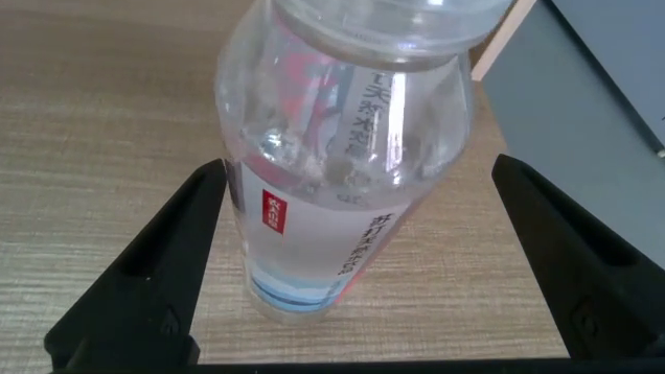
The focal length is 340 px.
Give me the range from the camera to point x=488, y=228. (Unit: m) Leave out the unit.
0.262

Give me the range from the camera to point x=259, y=325. (Unit: m) Leave out the unit.
0.194

Give me the range from the camera to point x=390, y=336. (Unit: m) Leave out the unit.
0.206

Give me the range from the camera to point x=587, y=233. (Unit: m) Leave out the unit.
0.083

Give me the range from the camera to point x=144, y=251. (Unit: m) Leave out the unit.
0.080

Give me the range from the camera to point x=139, y=65. (Unit: m) Leave out the unit.
0.273

Point x=139, y=65 to point x=587, y=233, how far? (Unit: m) Leave out the unit.
0.309

Quick check: how far is point x=259, y=325 from point x=390, y=336? (Unit: m) Leave out the unit.
0.078

